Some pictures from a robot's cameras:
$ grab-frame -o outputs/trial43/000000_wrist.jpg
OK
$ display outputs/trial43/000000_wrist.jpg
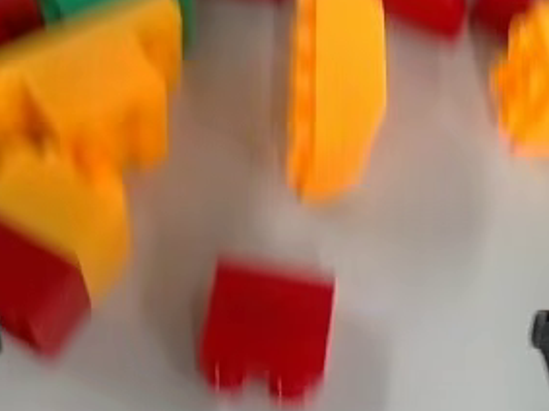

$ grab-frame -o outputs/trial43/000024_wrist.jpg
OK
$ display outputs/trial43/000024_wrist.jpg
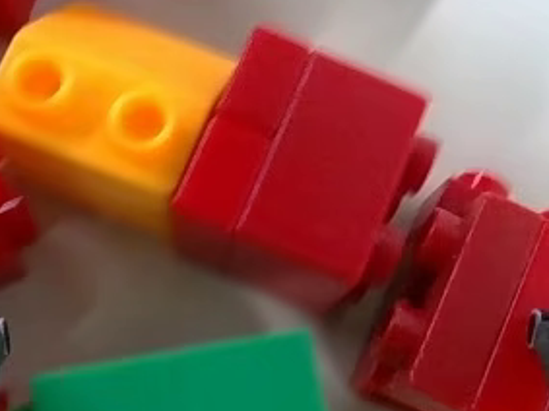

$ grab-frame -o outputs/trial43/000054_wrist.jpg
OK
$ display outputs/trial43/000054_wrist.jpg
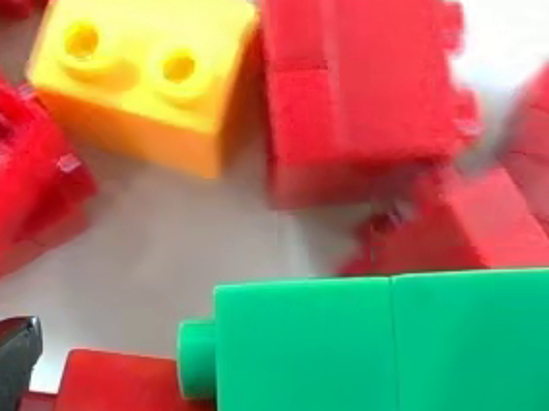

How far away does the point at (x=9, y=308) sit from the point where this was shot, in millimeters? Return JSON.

{"result_mm": 137}

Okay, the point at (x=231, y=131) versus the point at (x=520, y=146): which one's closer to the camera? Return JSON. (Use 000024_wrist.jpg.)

{"result": "point at (x=231, y=131)"}

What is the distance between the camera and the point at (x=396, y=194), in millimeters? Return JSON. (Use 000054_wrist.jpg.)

{"result_mm": 137}

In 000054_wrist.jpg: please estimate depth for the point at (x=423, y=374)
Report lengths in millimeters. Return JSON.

{"result_mm": 86}

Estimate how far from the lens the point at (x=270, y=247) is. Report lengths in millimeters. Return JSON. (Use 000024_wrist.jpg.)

{"result_mm": 101}

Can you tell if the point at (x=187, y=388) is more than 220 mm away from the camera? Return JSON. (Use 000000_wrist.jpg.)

{"result": false}

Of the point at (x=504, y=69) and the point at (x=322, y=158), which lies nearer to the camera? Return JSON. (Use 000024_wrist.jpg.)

{"result": "point at (x=322, y=158)"}

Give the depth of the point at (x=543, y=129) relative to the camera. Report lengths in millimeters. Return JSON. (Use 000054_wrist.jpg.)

{"result_mm": 127}

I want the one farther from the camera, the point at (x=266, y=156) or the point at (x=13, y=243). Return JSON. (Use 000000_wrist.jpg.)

{"result": "point at (x=266, y=156)"}

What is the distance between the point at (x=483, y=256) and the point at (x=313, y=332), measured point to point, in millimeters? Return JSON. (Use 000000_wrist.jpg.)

{"result_mm": 55}

